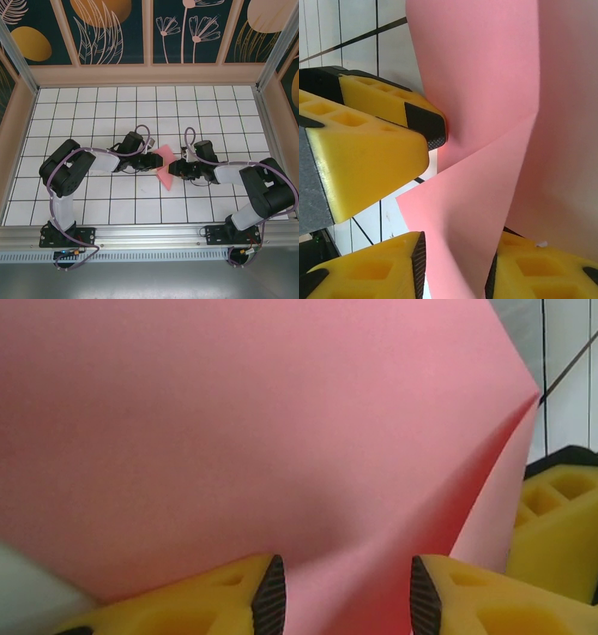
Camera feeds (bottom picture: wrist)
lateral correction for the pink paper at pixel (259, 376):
Left.
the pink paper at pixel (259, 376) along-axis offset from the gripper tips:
1.4 cm.
